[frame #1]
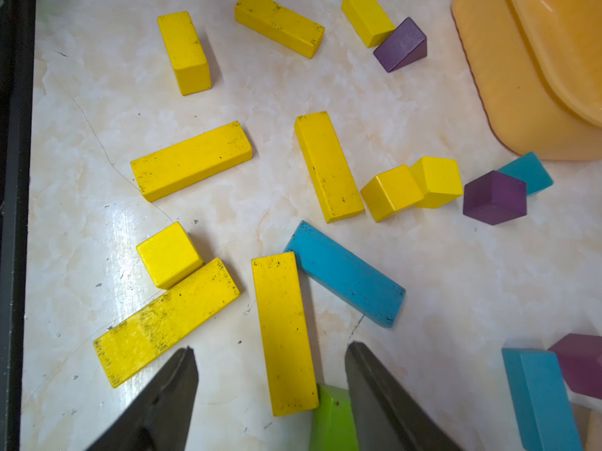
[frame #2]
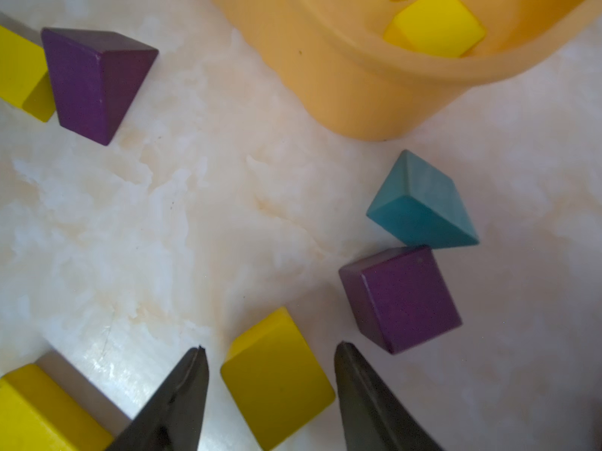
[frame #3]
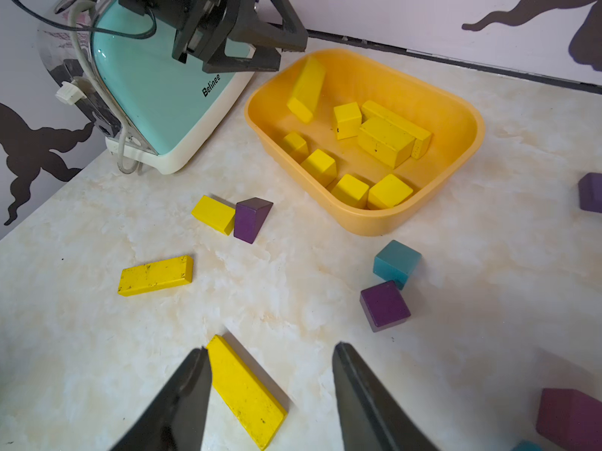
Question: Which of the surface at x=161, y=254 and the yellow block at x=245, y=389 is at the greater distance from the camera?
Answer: The more distant is the surface at x=161, y=254.

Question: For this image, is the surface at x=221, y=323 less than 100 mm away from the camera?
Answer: Nope

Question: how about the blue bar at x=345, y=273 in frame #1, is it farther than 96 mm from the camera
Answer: Yep

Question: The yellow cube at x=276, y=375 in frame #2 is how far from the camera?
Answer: About 89 mm.

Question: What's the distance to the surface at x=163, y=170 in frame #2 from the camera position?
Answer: Its depth is about 121 mm.

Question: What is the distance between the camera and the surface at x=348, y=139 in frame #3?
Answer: 350 mm from the camera.

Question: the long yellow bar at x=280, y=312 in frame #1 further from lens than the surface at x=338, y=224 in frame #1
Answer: Nope

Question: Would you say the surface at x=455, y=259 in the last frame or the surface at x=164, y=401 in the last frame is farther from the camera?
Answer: My answer is the surface at x=455, y=259 in the last frame.

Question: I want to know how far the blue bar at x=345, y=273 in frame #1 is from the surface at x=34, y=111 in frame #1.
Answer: The distance is about 285 mm.

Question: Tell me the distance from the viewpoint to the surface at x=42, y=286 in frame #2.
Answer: The camera is 106 mm from the surface at x=42, y=286 in frame #2.

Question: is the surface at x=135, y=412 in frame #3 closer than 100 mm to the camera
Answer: Nope

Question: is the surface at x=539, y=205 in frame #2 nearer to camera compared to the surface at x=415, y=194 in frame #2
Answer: Nope

